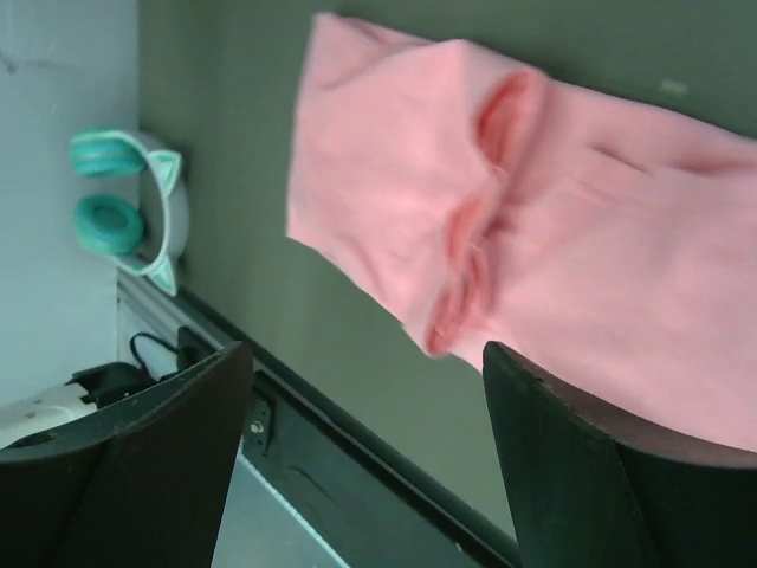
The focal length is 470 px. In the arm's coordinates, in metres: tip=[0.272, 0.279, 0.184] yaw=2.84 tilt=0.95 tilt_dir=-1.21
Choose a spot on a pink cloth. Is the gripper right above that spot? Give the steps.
Pink cloth: at (565, 224)
Where the gripper would land: (541, 290)
Offset right in the picture ≈ 0.009 m
Offset up in the picture ≈ 0.037 m
Picture right, in the arm's axes = (cos(yaw), sin(yaw)) = (cos(2.84), sin(2.84)) = (-0.955, 0.297)
Picture up, in the arm's axes = (-sin(yaw), cos(yaw)) = (-0.297, -0.955)
Move = offset right × picture right + offset up × picture up = 0.009 × (-0.955, 0.297) + 0.037 × (-0.297, -0.955) = (-0.020, -0.033) m
Target = tip + move = (0.272, 0.279) + (-0.020, -0.033) = (0.252, 0.246) m
Length of the move = √((-0.020)² + (-0.033)²) = 0.039 m
Lined up (within 0.02 m)? 0.039 ≥ 0.02, so no
